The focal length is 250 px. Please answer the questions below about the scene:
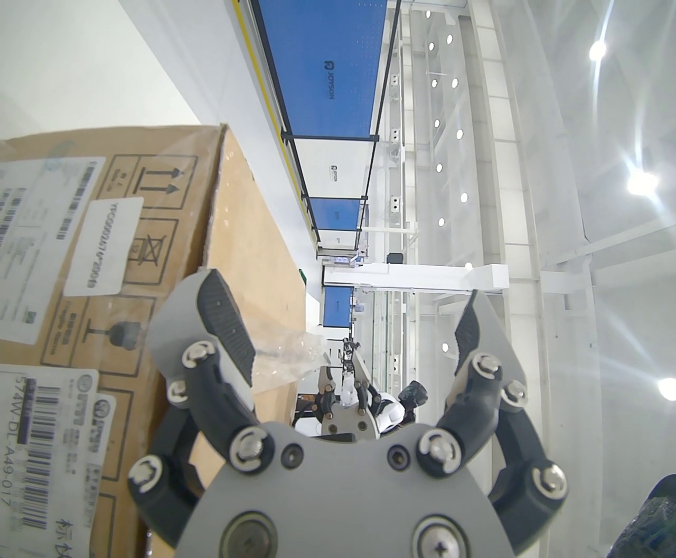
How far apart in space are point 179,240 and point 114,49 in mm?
272

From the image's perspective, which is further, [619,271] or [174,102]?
[619,271]

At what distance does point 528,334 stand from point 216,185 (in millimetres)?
5652

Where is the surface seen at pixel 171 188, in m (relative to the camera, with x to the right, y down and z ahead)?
(-0.081, -0.042, 0.115)

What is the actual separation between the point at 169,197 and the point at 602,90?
17.656ft

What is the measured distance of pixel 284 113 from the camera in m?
2.606

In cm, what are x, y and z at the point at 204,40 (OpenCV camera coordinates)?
(-81.2, -135.6, 133.7)

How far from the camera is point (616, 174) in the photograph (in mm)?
3038

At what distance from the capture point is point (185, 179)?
11.7cm

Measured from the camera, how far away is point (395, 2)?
70.30 inches

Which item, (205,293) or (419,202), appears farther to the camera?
(419,202)

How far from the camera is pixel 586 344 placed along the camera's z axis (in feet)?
11.701

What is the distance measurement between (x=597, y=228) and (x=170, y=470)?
494.4 centimetres

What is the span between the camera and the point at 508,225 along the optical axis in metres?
4.667

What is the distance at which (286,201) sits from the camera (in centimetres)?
337.0

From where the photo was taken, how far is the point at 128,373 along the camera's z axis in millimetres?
100

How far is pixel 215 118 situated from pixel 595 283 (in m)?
5.000

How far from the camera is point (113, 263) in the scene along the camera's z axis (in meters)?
0.108

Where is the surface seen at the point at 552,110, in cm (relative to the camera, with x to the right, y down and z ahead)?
(352.2, -288.5, 402.0)

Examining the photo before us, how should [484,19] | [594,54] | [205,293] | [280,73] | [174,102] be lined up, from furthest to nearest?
[484,19] > [594,54] > [280,73] > [174,102] > [205,293]

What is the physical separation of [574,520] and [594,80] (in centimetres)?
648.7

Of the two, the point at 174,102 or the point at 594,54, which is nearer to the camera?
the point at 174,102

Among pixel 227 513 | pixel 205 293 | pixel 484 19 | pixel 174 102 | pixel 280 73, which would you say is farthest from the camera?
pixel 484 19
